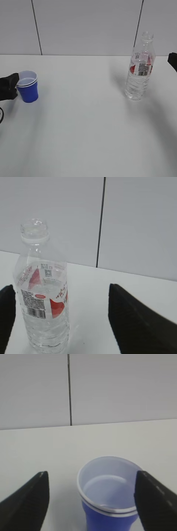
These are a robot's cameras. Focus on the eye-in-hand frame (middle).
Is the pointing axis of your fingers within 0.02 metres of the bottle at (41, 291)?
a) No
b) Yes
a
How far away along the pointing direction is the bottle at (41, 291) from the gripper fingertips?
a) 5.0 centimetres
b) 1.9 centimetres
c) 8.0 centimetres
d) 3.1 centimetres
c
